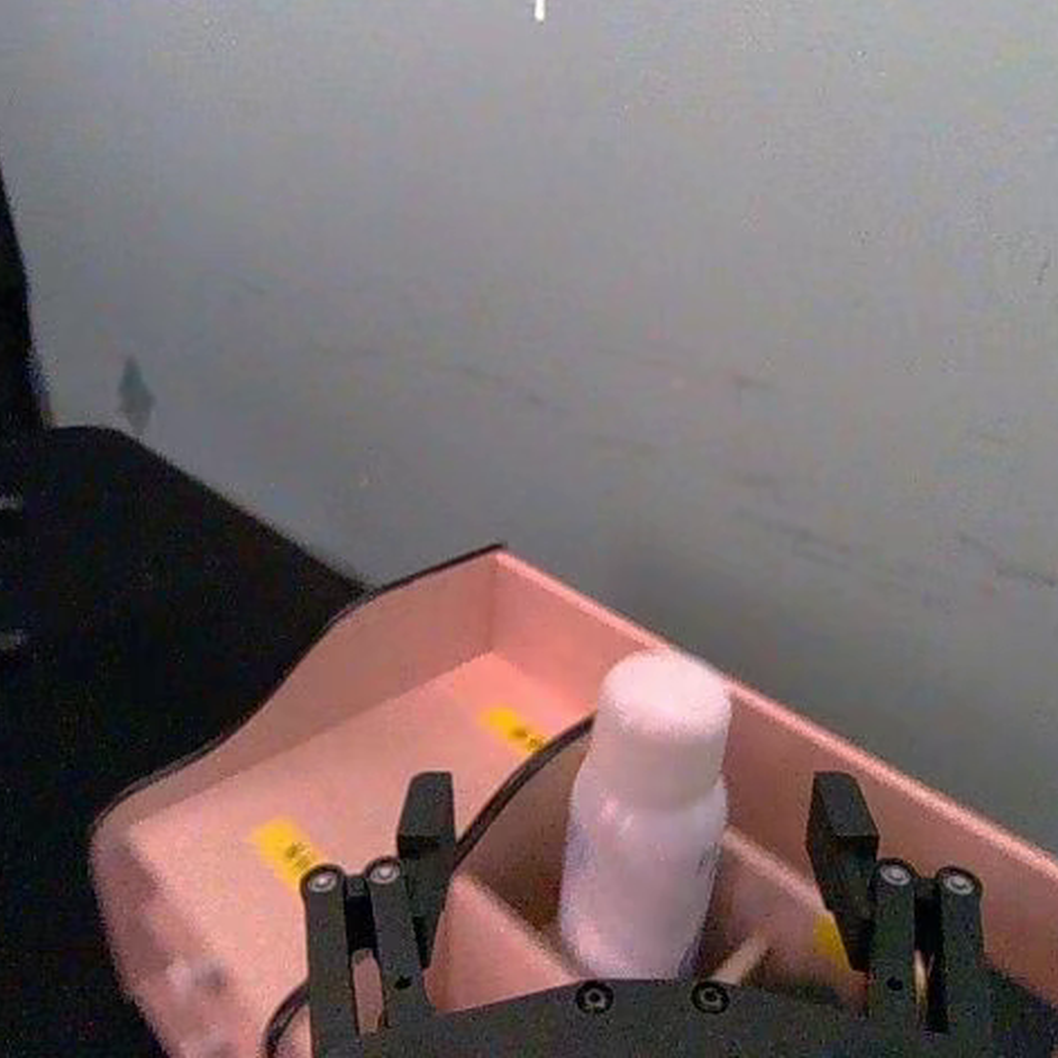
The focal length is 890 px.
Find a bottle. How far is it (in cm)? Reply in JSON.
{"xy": [641, 825], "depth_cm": 23.1}
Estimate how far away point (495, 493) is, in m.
0.515
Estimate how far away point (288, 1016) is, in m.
0.243
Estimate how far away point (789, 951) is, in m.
0.265
